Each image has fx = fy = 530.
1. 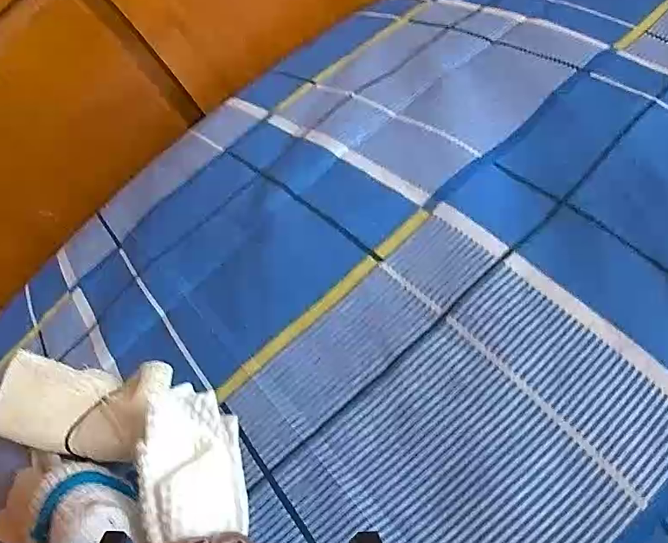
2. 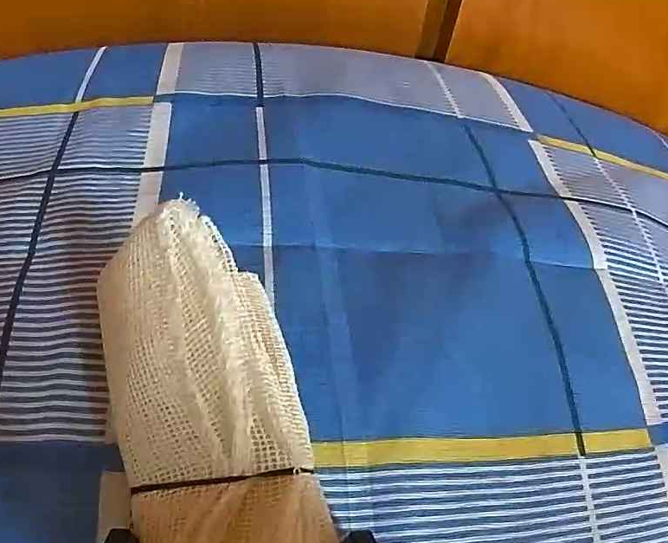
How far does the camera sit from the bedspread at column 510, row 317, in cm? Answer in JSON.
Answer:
{"estimate_cm": 17.1}
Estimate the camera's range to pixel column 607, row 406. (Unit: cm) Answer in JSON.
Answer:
{"estimate_cm": 15.7}
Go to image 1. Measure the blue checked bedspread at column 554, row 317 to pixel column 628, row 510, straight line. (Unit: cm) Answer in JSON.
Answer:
{"estimate_cm": 7.7}
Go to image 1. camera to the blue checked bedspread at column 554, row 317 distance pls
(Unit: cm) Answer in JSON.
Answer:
{"estimate_cm": 19.1}
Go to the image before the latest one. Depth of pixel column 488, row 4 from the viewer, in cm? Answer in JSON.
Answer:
{"estimate_cm": 35.1}
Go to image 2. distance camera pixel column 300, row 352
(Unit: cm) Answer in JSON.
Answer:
{"estimate_cm": 14.6}
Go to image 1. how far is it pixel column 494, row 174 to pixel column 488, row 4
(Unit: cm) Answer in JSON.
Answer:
{"estimate_cm": 19.1}
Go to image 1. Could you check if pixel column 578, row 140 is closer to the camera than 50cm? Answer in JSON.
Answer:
{"estimate": true}
